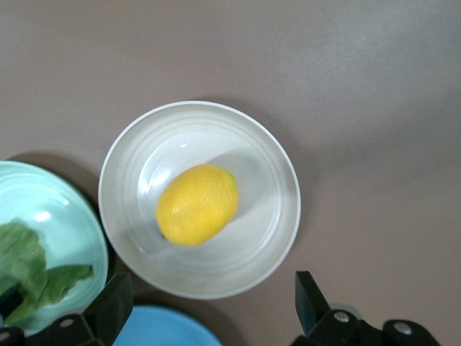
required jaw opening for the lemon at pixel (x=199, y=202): 3.1 in
